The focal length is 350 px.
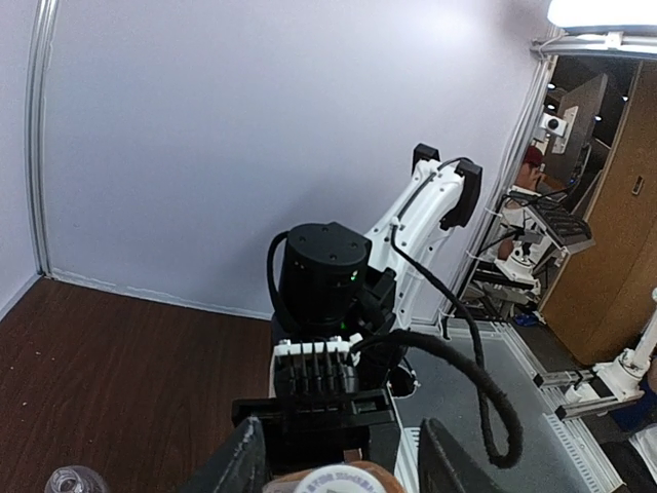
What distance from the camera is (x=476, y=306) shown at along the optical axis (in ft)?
3.393

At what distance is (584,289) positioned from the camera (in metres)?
2.317

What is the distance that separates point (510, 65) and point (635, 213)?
2.289 metres

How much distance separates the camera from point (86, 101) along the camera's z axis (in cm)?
51.2

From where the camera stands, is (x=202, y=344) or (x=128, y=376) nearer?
(x=128, y=376)

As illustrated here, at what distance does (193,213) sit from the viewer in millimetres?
655

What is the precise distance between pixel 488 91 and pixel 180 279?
2.544 ft

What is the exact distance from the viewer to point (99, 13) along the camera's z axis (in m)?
0.436

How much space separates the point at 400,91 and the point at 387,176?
17.0 centimetres

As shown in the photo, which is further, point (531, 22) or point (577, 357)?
point (577, 357)

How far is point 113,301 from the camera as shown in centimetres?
62.0

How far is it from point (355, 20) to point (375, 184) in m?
0.325

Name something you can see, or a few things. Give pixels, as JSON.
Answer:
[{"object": "cap", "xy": [339, 483]}]

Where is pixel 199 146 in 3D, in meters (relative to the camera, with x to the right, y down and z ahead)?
(-0.261, -0.210, 0.597)

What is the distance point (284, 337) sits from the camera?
0.250 metres

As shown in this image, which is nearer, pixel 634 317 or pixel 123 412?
pixel 123 412

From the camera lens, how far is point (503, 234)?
29.85 inches

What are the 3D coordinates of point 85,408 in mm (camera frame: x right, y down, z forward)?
(-384, 230, 395)
